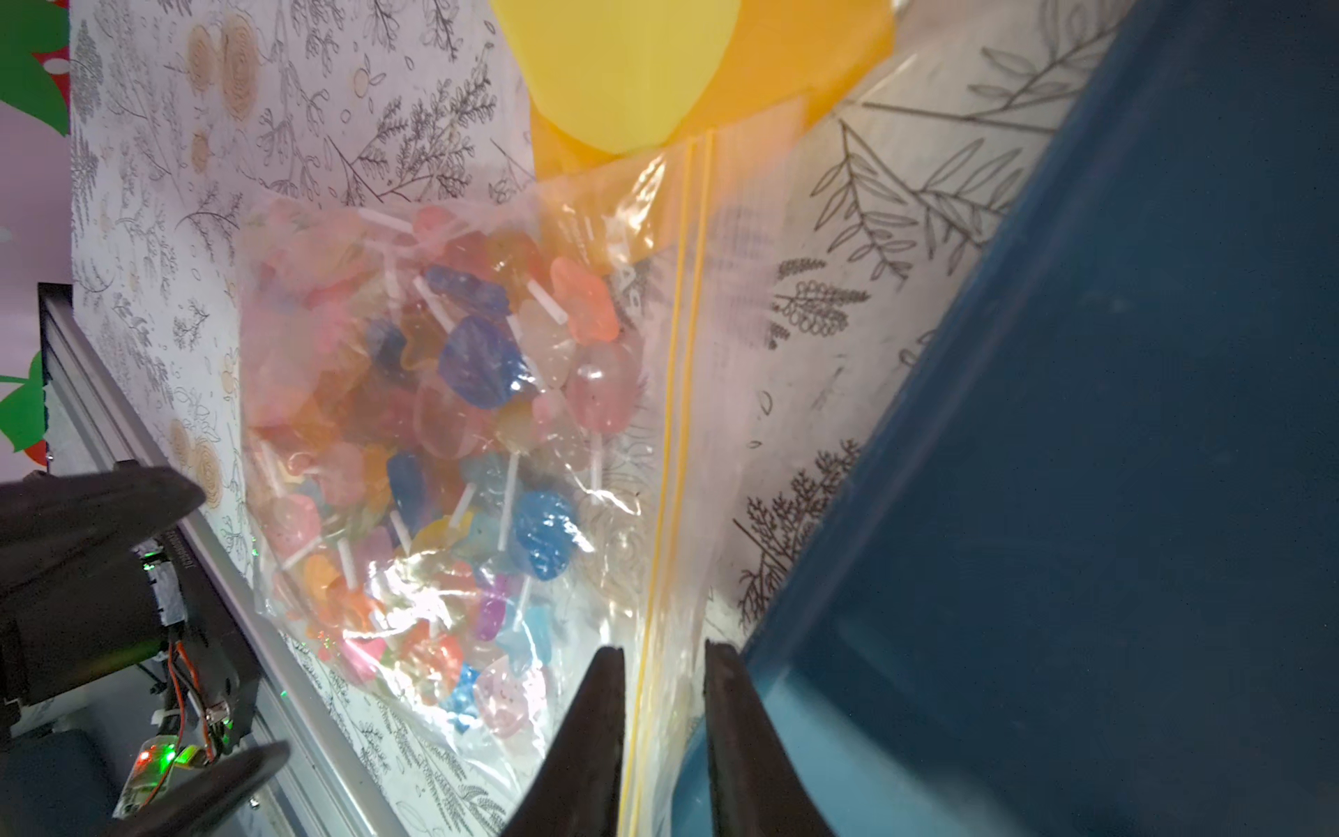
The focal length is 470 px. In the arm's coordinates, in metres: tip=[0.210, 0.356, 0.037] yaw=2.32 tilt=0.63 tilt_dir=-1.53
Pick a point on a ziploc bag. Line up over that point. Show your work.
Ziploc bag: at (495, 381)
Going straight down, the gripper lands at: (714, 619)
Error right in the picture: about -0.058 m
Error up in the picture: about 0.055 m
Picture right, in the arm's axes = (cos(yaw), sin(yaw)) = (cos(2.32), sin(2.32)) = (-0.681, 0.732)
Picture up, in the arm's axes = (-sin(yaw), cos(yaw)) = (-0.732, -0.681)
Move = error right * picture right + error up * picture up = -0.058 * (-0.681, 0.732) + 0.055 * (-0.732, -0.681) = (-0.001, -0.080) m
Target = tip + move = (0.210, 0.356) + (-0.001, -0.080) = (0.209, 0.276) m
Length of the move = sqrt((-0.001)^2 + (-0.080)^2) = 0.080 m
Lined up before moving (within 0.02 m)? 0.080 >= 0.02, so no
